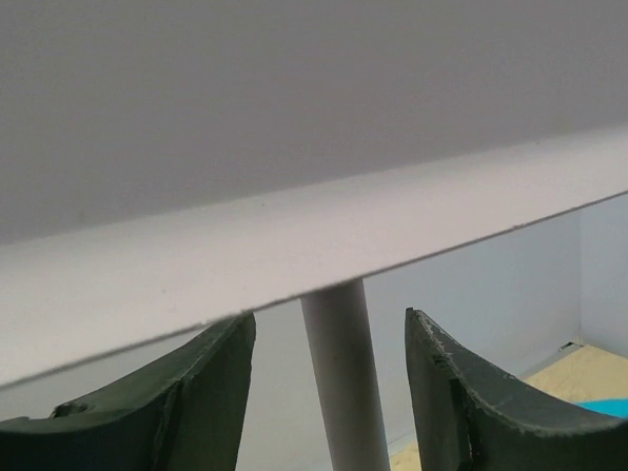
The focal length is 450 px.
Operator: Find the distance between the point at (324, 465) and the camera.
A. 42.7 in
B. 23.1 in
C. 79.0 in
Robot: B. 23.1 in
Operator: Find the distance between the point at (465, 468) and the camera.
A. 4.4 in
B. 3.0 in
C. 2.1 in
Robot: B. 3.0 in
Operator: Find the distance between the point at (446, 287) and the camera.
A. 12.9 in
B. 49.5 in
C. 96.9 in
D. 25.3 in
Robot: D. 25.3 in
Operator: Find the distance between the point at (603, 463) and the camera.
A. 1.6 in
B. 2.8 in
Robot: A. 1.6 in
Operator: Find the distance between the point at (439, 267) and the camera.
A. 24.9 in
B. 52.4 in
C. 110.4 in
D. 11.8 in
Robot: A. 24.9 in
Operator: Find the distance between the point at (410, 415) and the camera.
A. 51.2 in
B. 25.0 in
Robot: B. 25.0 in
